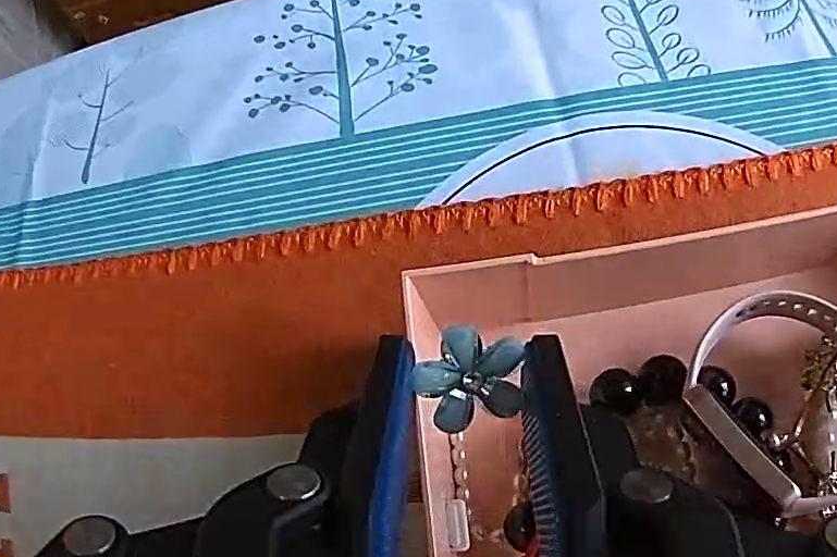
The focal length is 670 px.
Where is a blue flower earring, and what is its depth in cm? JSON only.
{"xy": [469, 372], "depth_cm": 13.1}
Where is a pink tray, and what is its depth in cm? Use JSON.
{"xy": [614, 304], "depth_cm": 20.5}
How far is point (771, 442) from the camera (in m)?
0.166
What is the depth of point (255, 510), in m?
0.073
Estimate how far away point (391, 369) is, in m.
0.108
